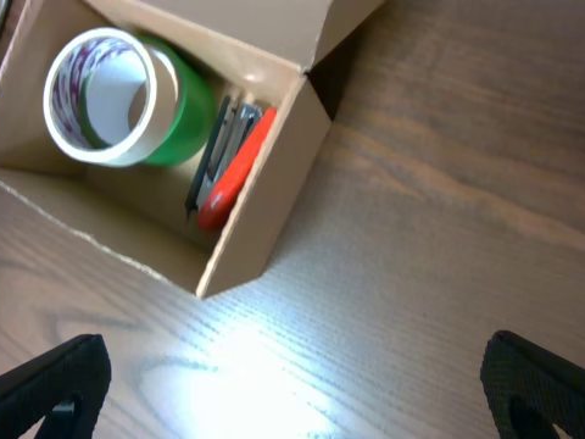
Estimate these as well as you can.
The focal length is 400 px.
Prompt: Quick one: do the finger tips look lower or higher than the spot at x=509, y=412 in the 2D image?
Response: higher

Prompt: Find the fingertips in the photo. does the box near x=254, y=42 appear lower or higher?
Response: higher

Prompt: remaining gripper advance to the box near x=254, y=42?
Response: ~15.6 centimetres

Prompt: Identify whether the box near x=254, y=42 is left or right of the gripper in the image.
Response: left

